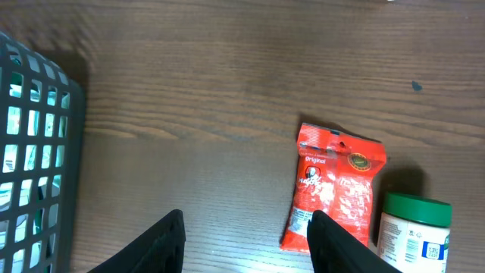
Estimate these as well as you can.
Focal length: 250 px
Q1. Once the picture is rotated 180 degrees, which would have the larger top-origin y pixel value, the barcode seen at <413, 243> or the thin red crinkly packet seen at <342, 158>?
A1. the thin red crinkly packet

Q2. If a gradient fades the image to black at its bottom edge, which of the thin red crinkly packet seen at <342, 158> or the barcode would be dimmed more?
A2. the barcode

